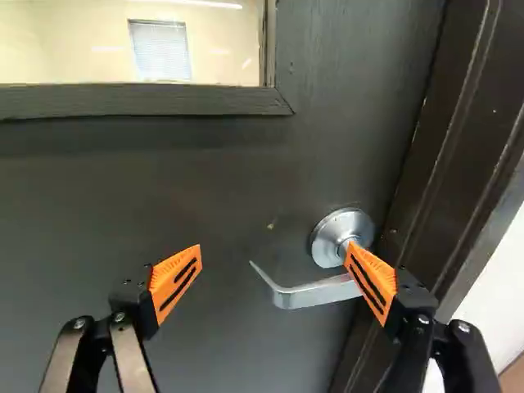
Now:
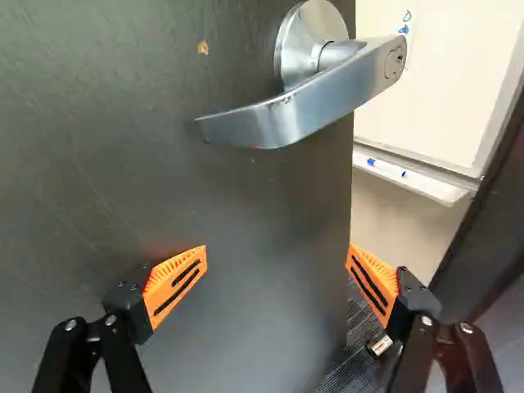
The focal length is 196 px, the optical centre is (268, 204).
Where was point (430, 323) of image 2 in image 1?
on the gripper
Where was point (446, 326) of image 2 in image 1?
on the gripper
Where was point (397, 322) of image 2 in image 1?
on the gripper
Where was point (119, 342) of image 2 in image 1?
on the gripper
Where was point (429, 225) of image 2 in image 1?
hidden
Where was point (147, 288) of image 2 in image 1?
moved
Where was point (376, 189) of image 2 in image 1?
hidden
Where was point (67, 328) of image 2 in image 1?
on the gripper
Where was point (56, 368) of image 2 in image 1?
on the gripper
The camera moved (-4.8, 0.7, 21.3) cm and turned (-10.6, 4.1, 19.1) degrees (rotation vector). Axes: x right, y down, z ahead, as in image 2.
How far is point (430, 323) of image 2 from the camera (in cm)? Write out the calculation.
Same point in image 1: it moves with the camera, so can't triangulate
Depth by eye ≈ 10.1 cm
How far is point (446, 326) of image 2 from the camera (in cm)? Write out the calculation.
Same point in image 1: it moves with the camera, so can't triangulate
Depth by eye ≈ 10.5 cm
